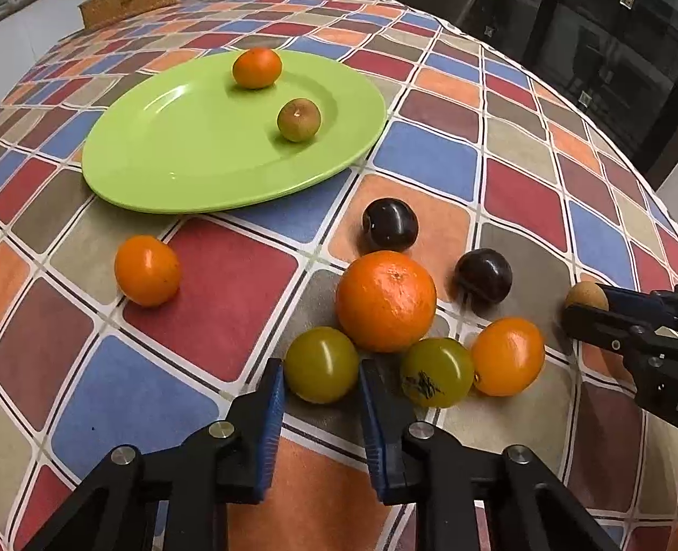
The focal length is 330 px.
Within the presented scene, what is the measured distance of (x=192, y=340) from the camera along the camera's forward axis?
5.17 inches

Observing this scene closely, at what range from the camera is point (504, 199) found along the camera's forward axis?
0.201 m

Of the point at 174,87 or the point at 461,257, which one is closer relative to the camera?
the point at 461,257

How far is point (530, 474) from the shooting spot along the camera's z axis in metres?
0.059

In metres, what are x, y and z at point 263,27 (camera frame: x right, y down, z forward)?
(-0.101, -0.357, 0.367)

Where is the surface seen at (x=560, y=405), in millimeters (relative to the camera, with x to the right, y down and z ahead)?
(111, 63, 128)

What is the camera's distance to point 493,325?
125 mm

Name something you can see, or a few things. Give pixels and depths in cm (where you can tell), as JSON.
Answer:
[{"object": "wicker box", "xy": [128, 8]}, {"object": "brownish-green fruit", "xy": [299, 120], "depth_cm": 18.1}, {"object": "green plate", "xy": [195, 156], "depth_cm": 18.8}]

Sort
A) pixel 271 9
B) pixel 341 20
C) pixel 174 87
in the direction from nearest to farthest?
pixel 174 87 < pixel 341 20 < pixel 271 9

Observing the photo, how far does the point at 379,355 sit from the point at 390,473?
0.069m

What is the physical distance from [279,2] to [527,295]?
0.664 meters

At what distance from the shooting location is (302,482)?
10.6cm

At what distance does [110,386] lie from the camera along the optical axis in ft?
0.375

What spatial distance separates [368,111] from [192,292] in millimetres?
162

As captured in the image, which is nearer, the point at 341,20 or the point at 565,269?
the point at 565,269

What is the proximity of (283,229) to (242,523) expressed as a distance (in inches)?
5.42

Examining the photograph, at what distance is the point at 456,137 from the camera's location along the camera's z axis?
0.233 meters

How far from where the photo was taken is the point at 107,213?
0.165 m
